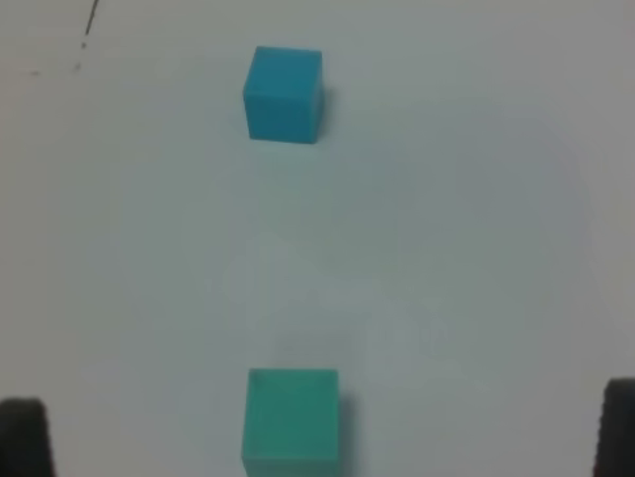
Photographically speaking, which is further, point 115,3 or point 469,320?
point 115,3

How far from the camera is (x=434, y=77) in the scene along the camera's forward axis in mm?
490

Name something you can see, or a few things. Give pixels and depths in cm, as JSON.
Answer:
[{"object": "green cube", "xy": [291, 429], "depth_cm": 31.4}]

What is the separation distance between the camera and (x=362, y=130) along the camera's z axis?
1.515 feet

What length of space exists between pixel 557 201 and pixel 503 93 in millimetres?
84

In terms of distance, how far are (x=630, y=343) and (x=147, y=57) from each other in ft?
1.06

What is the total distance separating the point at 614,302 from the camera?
1.294 ft

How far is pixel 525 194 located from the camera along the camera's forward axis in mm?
435

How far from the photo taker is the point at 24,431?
106 mm

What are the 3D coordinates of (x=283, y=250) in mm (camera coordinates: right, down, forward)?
(-17, 6, 409)

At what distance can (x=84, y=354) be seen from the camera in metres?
0.37

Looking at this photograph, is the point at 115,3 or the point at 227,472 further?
the point at 115,3

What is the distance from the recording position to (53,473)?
11.7cm

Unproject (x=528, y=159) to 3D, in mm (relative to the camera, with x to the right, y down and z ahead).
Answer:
(117, -44, 451)

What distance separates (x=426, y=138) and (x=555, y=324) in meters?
0.13

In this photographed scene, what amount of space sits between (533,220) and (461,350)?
0.296 ft

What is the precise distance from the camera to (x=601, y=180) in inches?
17.39

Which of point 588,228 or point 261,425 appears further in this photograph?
point 588,228
